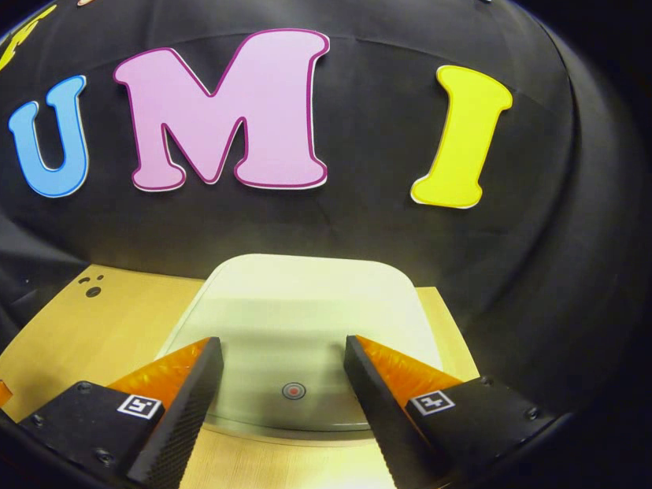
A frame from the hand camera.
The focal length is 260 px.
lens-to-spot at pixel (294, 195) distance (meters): 0.402
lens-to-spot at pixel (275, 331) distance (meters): 0.178
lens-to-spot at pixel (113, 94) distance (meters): 0.225
